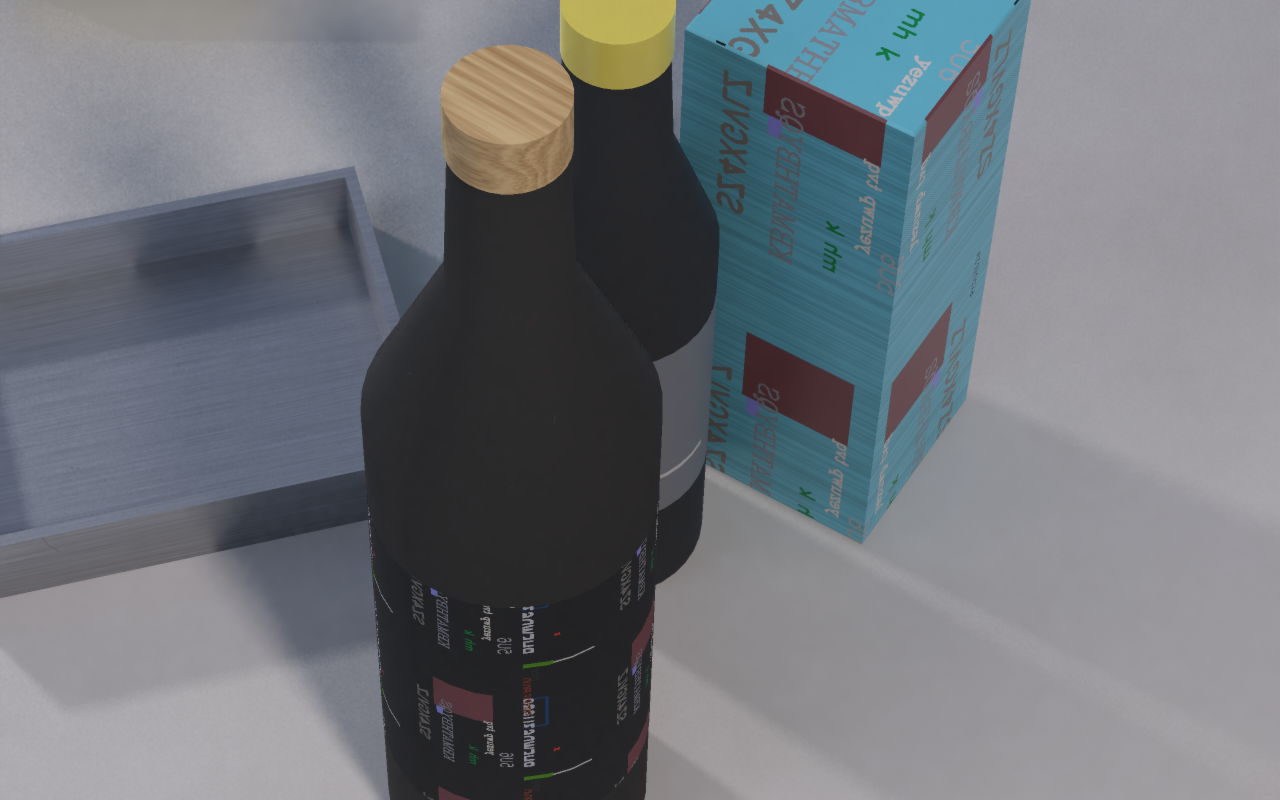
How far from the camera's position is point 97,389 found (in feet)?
3.54

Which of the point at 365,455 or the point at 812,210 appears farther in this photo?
the point at 812,210

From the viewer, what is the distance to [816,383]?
100.6 centimetres

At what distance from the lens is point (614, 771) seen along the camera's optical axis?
0.95 metres

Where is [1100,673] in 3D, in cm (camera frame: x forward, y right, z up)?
(102.8, 13.9, -8.3)

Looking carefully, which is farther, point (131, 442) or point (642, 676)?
point (131, 442)

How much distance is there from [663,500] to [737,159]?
0.12 metres

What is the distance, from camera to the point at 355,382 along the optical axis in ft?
3.56

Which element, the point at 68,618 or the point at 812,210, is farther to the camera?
the point at 68,618

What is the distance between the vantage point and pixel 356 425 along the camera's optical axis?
1074 mm

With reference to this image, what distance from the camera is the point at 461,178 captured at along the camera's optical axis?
0.77m

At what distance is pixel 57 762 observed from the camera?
100.1 centimetres

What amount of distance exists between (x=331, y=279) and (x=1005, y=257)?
0.731 feet

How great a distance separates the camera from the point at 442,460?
82.4 cm

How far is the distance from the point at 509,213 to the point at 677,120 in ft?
1.29

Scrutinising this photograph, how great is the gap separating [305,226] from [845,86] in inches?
10.53

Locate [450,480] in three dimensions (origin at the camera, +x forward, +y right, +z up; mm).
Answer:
(826, -46, -20)
